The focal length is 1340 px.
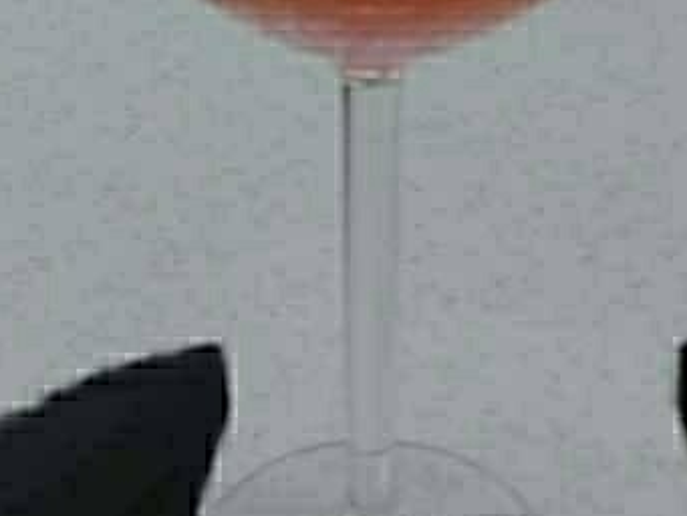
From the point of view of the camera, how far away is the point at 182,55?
0.454m

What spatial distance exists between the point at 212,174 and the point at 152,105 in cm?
5.0

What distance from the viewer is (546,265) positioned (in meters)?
0.337

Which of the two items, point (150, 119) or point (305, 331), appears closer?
point (305, 331)

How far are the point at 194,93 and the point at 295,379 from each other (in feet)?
0.506

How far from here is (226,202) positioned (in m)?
0.371

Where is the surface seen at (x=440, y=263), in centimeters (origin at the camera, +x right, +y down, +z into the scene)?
(2.5, 0.1, 34.1)

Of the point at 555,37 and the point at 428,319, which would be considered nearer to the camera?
the point at 428,319

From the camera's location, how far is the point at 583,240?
34.6 cm

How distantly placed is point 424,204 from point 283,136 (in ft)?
0.192

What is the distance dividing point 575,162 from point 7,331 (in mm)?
165

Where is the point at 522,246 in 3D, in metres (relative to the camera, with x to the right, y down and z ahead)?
(0.047, -0.003, 0.346)

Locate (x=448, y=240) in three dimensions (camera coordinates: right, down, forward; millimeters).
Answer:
(27, -5, 349)

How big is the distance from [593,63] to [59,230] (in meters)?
0.187

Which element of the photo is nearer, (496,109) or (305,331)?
(305,331)

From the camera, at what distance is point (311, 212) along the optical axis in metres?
0.365

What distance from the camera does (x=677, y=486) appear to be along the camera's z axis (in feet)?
0.868

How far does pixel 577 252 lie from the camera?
342 mm

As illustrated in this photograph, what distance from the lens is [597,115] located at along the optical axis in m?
0.409

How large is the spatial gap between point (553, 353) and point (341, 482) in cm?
6.4

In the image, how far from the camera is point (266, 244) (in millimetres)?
352
